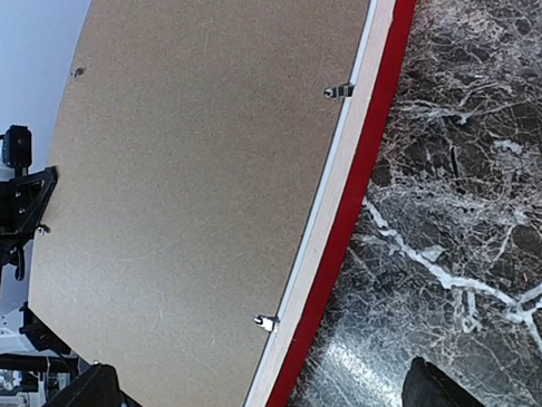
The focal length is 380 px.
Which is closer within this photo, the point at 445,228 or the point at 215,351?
the point at 445,228

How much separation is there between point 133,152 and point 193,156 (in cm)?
6.8

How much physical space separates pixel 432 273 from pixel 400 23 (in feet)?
0.494

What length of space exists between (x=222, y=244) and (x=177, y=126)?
0.099 metres

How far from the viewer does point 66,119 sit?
0.363m

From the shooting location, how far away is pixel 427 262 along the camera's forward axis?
0.191 meters

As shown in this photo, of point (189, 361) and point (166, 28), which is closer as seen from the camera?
point (189, 361)

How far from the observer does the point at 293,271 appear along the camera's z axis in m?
0.235

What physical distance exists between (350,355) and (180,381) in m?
0.143

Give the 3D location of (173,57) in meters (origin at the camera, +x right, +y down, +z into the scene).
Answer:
(-0.080, -0.120, 0.292)

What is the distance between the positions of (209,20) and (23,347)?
58.1 centimetres

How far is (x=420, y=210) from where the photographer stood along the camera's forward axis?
0.199m

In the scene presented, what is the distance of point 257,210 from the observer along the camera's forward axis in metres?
0.250

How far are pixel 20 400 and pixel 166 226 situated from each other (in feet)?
4.626

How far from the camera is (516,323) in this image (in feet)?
0.478

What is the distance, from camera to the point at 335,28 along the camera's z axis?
0.231 metres

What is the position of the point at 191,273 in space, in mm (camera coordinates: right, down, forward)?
(-58, 52, 274)

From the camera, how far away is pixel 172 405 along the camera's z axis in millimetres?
281

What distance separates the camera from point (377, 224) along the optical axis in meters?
0.222

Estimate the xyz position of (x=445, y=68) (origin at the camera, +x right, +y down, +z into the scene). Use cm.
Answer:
(10.1, -7.7, 19.5)

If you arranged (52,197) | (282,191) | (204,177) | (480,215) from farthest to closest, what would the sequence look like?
(52,197)
(204,177)
(282,191)
(480,215)

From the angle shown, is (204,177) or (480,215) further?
(204,177)

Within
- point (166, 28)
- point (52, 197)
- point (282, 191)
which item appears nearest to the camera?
point (282, 191)
